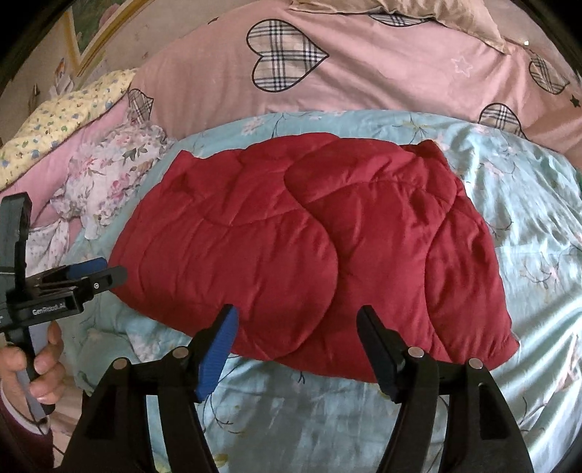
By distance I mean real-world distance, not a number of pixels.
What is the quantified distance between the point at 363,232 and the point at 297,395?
0.157 m

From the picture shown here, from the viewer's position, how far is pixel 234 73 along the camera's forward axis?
42.3 centimetres

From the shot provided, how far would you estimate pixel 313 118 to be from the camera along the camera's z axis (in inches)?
18.34

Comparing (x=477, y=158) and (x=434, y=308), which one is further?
(x=477, y=158)

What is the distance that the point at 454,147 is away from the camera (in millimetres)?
339

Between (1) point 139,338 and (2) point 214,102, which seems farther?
(2) point 214,102

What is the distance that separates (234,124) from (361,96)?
0.343 metres

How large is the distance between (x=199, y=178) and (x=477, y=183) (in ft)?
1.458

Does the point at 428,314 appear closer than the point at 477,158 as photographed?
Yes

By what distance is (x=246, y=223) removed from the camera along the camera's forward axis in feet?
0.665

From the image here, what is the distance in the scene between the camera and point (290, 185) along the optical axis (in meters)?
0.227

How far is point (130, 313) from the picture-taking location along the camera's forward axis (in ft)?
0.879

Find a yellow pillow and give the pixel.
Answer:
(62,120)

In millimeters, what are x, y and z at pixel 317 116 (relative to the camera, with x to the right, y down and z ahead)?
(54, -312, 465)

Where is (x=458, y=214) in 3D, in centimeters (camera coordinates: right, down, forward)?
(15.1, -3.2, 16.5)

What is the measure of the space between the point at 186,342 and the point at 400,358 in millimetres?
256

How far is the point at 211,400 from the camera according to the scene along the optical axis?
0.196 meters

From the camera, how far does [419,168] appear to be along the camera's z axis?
0.678 ft
